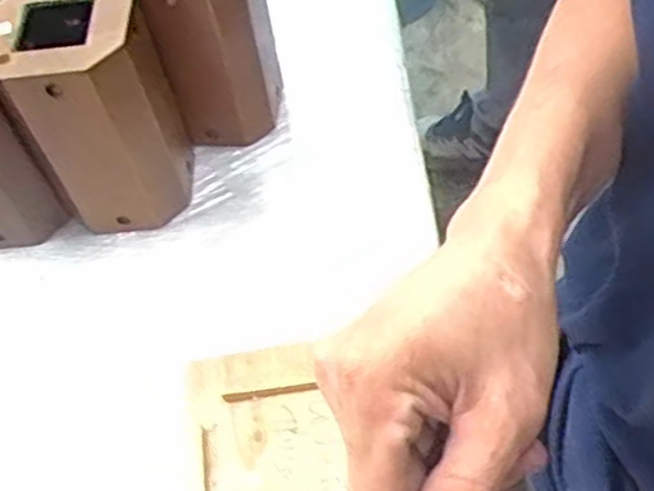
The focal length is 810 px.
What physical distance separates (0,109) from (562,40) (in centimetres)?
39.3

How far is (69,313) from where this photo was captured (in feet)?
2.190

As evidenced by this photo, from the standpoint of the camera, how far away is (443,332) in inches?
9.73

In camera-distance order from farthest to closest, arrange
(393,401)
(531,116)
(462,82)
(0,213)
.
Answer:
1. (462,82)
2. (0,213)
3. (531,116)
4. (393,401)

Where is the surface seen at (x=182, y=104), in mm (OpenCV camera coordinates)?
(-114, -111, 646)

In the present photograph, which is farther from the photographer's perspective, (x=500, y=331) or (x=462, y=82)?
(x=462, y=82)

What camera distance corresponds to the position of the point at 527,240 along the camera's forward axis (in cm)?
27.1

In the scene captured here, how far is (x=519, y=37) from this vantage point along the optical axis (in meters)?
1.067

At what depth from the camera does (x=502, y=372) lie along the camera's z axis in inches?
9.72

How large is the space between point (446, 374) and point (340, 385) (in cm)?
3.3

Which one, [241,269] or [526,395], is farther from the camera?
[241,269]

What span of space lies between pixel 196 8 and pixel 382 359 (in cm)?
41.9

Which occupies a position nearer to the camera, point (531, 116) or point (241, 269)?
point (531, 116)

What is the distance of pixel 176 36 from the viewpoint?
23.64 inches

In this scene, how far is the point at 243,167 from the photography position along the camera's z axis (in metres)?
0.691

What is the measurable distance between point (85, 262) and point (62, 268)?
0.071 ft

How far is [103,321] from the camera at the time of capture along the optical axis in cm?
66.0

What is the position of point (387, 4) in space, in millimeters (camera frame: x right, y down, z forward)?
(90, -357, 1202)

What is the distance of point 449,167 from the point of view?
1.529 m

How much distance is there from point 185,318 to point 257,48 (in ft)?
0.748

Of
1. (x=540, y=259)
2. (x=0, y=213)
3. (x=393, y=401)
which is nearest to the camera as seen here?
(x=393, y=401)

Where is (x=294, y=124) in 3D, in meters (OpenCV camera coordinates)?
(-0.028, -0.104, 0.703)

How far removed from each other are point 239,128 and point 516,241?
0.465 meters
